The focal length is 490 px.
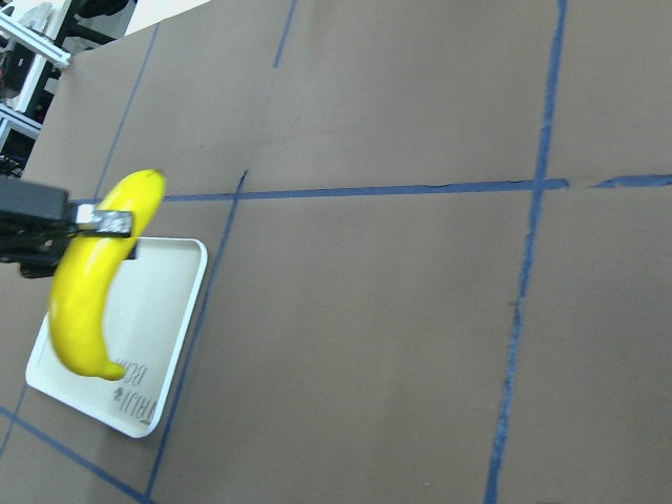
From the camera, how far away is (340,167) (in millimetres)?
582

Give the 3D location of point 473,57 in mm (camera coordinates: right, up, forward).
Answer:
(146, 208, 523)

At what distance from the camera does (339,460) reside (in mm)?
460

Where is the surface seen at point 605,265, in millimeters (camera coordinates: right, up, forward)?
(212, -12, 383)

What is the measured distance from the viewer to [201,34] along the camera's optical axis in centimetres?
88.9

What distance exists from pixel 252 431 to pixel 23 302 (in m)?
0.675

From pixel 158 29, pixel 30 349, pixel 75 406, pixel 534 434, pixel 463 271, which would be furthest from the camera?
pixel 158 29

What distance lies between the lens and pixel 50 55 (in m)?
1.228

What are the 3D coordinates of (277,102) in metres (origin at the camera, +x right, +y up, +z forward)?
(-0.085, 0.211, 0.693)

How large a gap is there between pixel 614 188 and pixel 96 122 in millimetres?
1001

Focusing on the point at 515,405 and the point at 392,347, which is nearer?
the point at 515,405

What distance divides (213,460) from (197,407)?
68 millimetres

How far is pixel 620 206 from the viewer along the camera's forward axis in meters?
0.391

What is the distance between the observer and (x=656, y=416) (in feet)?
1.098

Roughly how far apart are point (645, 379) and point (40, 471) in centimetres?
81.0

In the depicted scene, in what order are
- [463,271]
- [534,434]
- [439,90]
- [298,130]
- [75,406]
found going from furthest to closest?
[75,406]
[298,130]
[439,90]
[463,271]
[534,434]

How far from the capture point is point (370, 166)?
1.823 ft

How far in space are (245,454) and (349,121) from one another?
0.404 meters

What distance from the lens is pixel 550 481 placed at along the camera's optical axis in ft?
1.172

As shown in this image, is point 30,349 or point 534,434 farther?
point 30,349

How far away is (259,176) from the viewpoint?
0.662 metres

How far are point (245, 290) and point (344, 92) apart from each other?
0.281 meters

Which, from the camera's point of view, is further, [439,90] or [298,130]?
[298,130]
